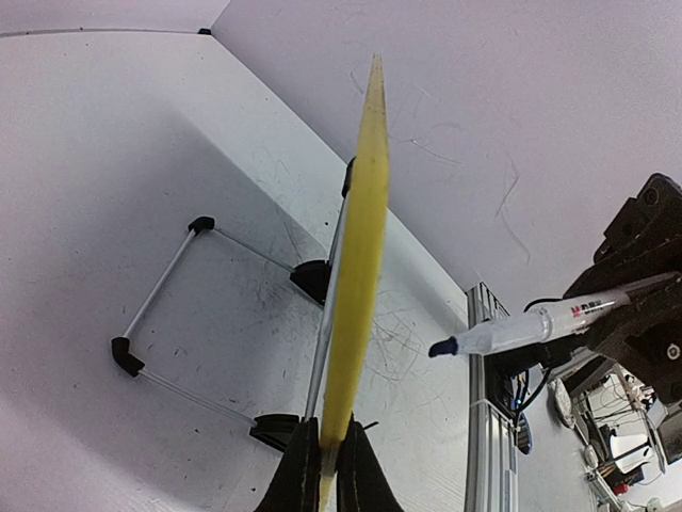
- Estimate the distance from the camera to pixel column 176, row 441.
- 18.0 cm
- Could you estimate how far pixel column 46, row 252 is from the camera?
- 18.4 cm
- Pixel column 415, row 108 to pixel column 165, row 210, how far?
- 46.3 cm
- Need the closer of pixel column 101, row 460 and pixel column 165, row 210 to the camera.
- pixel column 101, row 460
